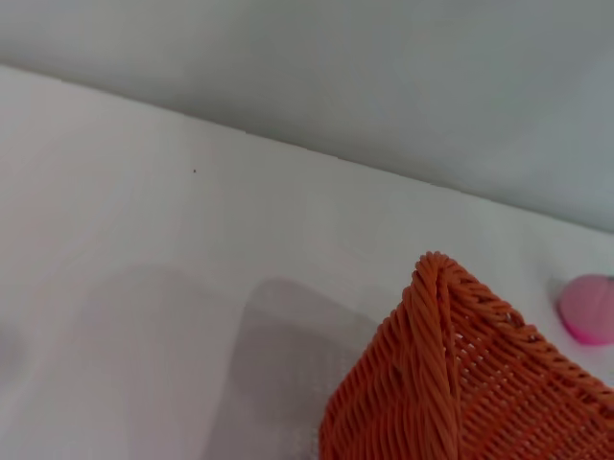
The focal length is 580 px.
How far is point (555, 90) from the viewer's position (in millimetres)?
444

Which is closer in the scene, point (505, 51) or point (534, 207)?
point (505, 51)

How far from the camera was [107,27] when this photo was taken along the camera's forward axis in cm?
37.7

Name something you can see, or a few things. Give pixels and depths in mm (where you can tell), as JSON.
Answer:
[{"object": "basket", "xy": [460, 383]}, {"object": "peach", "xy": [587, 308], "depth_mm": 450}]

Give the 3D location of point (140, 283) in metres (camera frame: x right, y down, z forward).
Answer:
(-0.086, 0.027, 0.317)

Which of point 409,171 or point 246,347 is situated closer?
point 246,347

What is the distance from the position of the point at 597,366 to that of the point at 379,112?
258mm

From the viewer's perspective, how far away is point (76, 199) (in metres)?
0.34

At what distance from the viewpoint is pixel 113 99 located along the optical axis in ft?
1.32

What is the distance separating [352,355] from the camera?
34.9 cm

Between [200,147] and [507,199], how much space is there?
309 millimetres

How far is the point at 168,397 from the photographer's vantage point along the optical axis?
0.931 ft

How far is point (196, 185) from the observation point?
380 millimetres

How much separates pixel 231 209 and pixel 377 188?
0.14 meters

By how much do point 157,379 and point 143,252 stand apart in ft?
0.25

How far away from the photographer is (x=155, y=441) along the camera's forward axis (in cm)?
26.9

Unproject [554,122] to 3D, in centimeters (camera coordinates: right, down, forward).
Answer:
(20.4, -8.9, 47.4)
